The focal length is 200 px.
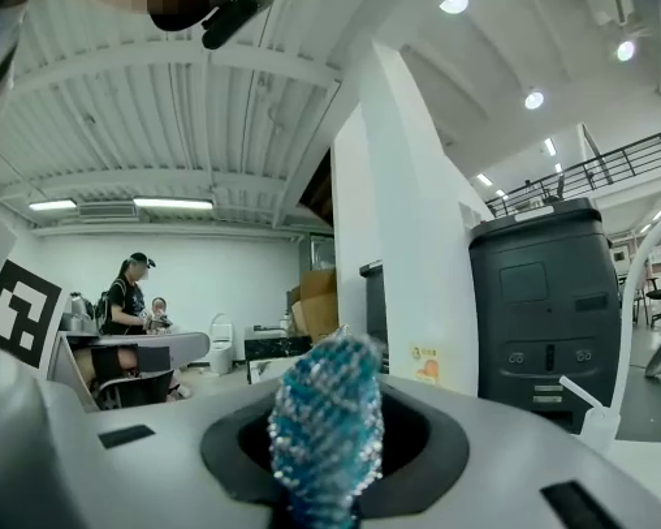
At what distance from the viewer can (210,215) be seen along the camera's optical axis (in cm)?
332.3

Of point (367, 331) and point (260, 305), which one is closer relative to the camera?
point (367, 331)

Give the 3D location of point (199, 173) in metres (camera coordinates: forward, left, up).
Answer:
(2.237, 1.716, 1.204)

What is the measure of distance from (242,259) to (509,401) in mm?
3922

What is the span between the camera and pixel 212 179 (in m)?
2.259

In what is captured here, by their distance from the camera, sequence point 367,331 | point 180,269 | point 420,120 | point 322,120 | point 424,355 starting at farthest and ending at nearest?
point 180,269 > point 322,120 > point 367,331 > point 420,120 > point 424,355

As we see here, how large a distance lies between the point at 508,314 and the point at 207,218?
420.7 cm

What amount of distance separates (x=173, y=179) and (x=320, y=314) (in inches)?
100.68

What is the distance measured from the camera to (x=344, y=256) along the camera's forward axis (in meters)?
1.488

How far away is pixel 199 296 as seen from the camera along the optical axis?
309.1 cm

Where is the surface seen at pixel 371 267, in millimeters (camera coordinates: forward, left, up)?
(1140, -241, -18)

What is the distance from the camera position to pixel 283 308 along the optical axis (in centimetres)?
368.1

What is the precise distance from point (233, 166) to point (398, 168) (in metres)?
2.471

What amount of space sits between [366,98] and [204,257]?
11.615 ft

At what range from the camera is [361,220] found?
62.70 inches

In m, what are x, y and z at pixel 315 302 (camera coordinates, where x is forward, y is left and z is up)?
(1.593, 0.125, -0.315)

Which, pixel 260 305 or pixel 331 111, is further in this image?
pixel 260 305

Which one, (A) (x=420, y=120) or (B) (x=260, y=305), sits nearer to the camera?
(A) (x=420, y=120)

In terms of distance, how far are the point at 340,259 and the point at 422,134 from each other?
0.999 meters

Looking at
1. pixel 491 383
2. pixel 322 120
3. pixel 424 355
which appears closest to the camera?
pixel 424 355

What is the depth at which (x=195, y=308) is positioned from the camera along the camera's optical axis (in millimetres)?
3014

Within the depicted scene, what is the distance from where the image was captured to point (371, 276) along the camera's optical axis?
3.992 ft

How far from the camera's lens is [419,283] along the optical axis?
1.722ft
